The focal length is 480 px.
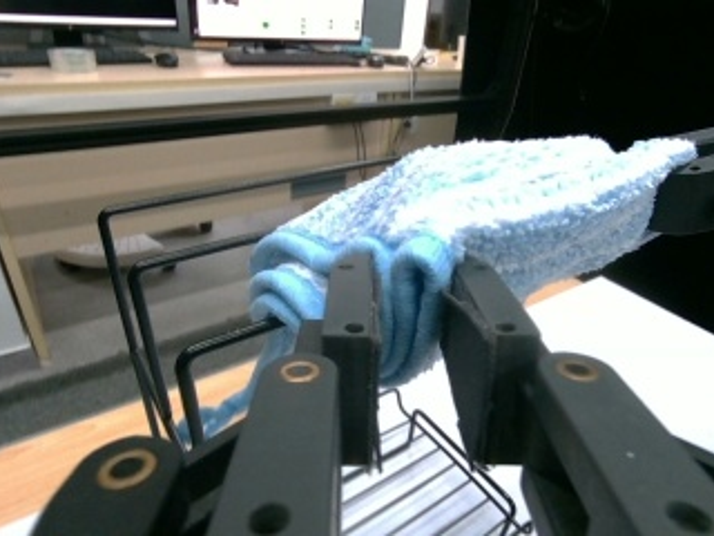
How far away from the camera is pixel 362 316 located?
0.262 ft

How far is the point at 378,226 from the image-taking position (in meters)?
0.11

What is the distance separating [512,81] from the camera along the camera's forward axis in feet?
4.48

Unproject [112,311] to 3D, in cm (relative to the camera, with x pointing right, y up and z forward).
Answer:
(-78.5, -14.0, 154.6)

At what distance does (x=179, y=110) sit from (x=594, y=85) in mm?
1161

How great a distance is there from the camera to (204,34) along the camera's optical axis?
1.52m

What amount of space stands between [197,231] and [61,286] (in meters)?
0.56

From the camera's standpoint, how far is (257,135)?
141.5cm

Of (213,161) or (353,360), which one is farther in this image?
(213,161)

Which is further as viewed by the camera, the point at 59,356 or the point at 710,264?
the point at 59,356

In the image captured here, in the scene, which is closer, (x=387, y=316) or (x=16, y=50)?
(x=387, y=316)

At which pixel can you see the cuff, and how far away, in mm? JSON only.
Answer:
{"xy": [409, 302], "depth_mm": 97}

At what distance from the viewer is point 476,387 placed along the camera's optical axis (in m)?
0.08

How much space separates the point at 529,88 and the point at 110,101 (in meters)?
1.13

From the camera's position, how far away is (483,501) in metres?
0.38

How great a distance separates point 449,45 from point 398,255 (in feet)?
8.29

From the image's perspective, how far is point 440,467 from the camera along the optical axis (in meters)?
0.41

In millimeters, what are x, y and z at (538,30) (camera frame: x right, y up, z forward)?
(506, 662, 1335)
